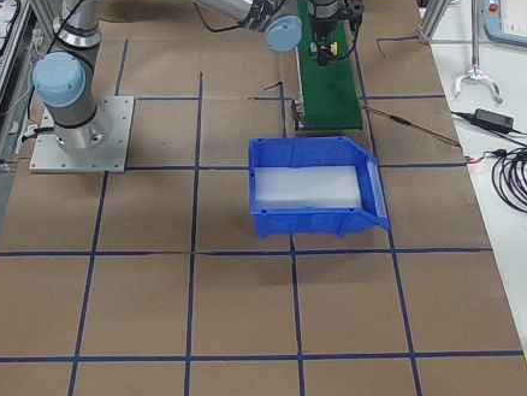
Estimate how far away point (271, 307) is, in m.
1.00
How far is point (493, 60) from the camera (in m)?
1.47
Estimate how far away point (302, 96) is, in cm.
122.1
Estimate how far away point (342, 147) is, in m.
1.09
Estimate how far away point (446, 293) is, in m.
1.00
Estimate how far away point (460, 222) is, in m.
1.09
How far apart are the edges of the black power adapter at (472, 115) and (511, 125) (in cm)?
11.5
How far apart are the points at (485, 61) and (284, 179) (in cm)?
86.6
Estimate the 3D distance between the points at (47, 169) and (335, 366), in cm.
86.2
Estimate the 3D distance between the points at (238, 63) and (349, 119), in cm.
40.7
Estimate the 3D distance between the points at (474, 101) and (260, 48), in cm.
68.7
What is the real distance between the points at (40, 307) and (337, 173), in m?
0.77
